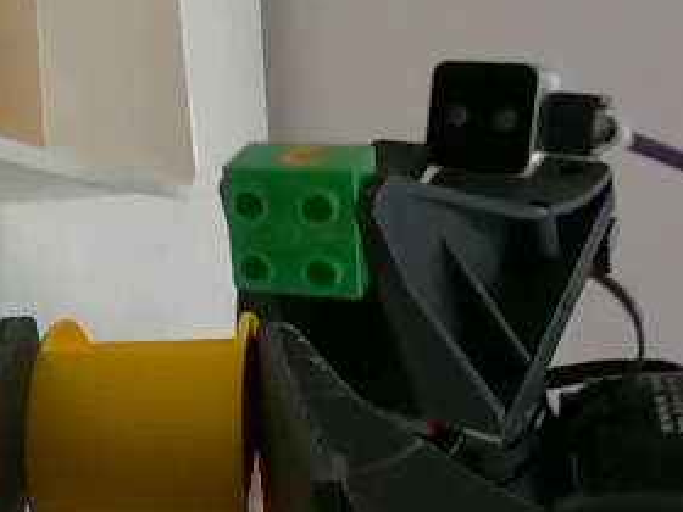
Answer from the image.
What's the camera's distance to the point at <581, 15>?
Answer:
906mm
What's nearer the camera in this picture, the point at <445, 215> or the point at <637, 274>?
Answer:
the point at <445, 215>
Which lies at the greater depth: the point at <579, 442> or the point at <498, 354>?
Answer:
the point at <579, 442>
depth of the point at <369, 74>
Answer:
939mm
Camera-to-point at <450, 86> range?
Answer:
348mm
how far apart the point at <581, 15> and the point at <579, 442>
Answer:
651mm
